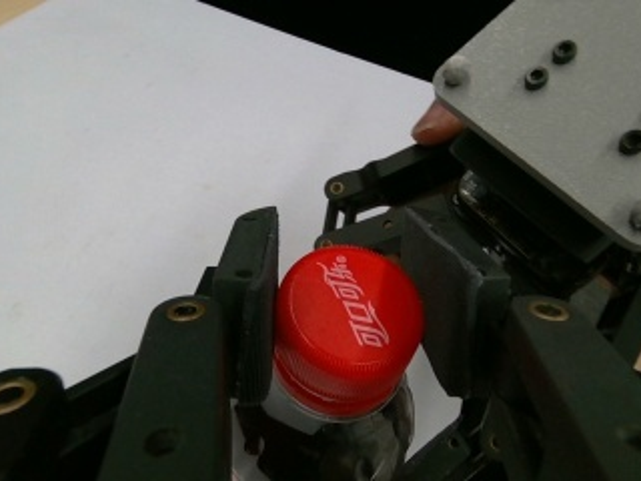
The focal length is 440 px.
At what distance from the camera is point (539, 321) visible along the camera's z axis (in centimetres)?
7.1

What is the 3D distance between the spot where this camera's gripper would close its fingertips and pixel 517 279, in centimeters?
5.8

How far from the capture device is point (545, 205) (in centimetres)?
11.1

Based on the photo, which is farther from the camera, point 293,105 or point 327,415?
point 293,105

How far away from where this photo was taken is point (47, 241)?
0.287 m

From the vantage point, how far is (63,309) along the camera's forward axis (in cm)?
26.3

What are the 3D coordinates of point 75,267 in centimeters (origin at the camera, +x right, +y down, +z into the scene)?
(-16.1, 1.8, 28.0)

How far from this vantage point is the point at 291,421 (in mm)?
110

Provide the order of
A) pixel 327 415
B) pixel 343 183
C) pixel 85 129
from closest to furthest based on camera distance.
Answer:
1. pixel 327 415
2. pixel 343 183
3. pixel 85 129

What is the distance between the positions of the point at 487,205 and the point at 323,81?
33.9cm

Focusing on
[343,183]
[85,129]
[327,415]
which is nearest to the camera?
[327,415]

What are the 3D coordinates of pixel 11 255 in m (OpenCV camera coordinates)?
(-0.202, 0.010, 0.276)

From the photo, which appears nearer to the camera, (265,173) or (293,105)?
(265,173)

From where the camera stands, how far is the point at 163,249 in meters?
0.300

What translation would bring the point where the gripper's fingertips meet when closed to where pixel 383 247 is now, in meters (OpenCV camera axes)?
(0.015, -0.005, 0.040)

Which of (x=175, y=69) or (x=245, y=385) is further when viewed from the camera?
(x=175, y=69)

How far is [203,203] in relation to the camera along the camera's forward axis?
329 millimetres

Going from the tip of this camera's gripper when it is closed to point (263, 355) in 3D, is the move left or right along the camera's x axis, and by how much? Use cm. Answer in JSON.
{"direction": "left", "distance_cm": 1.8}

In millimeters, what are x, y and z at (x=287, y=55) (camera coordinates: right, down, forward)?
(-35, -195, 456)

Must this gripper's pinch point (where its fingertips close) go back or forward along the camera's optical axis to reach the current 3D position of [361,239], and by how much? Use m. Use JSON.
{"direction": "forward", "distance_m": 0.043}

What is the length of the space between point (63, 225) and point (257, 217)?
25.1 centimetres

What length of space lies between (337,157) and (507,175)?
278 millimetres

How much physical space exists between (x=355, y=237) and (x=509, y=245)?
52 millimetres

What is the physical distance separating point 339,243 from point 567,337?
0.099 metres

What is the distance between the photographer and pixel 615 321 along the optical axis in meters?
0.122

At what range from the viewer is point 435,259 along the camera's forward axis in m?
0.093

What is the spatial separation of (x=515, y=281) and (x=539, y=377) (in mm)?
79
